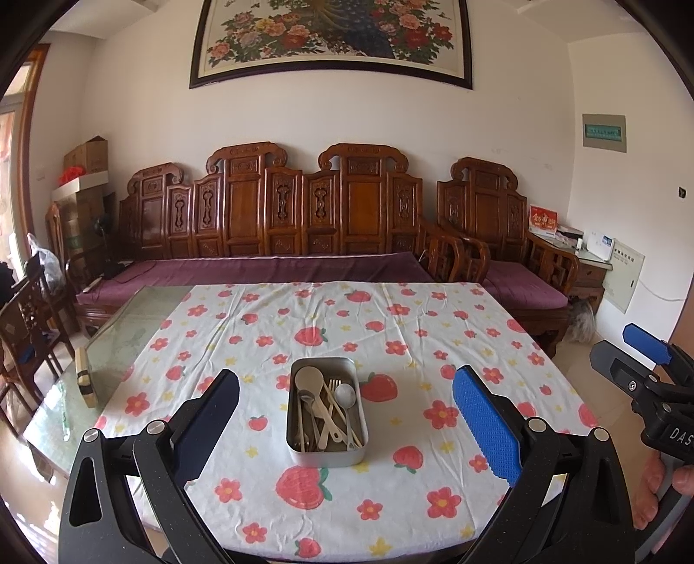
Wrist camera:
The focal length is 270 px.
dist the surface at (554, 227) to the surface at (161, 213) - 9.0 feet
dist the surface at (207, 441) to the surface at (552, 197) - 7.5 feet
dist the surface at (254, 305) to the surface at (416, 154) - 4.2 feet
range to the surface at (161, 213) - 4.6 feet
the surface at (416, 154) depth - 4.6 feet
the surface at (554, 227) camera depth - 4.8 feet
